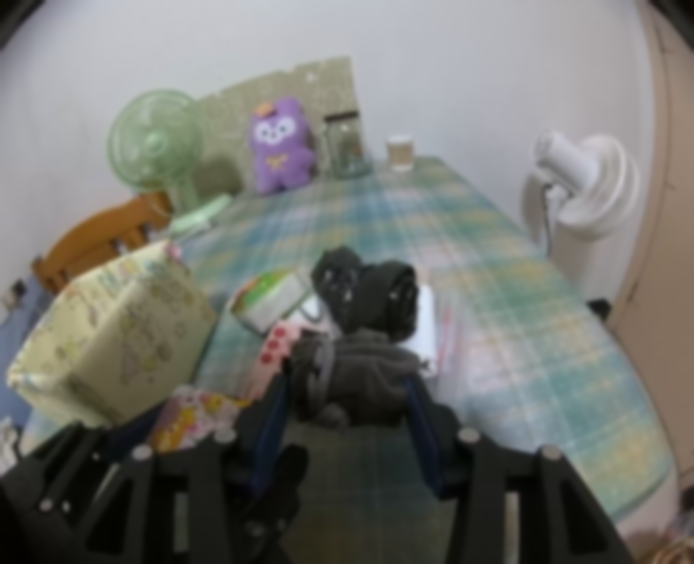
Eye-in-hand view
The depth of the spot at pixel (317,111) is 593 mm.
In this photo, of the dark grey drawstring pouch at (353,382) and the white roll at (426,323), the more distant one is the white roll.
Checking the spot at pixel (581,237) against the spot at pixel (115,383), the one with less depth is the spot at pixel (115,383).
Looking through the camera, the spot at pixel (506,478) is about 57 mm away.
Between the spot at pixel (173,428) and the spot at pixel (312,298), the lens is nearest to the spot at pixel (173,428).
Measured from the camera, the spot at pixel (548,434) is 123 mm away.
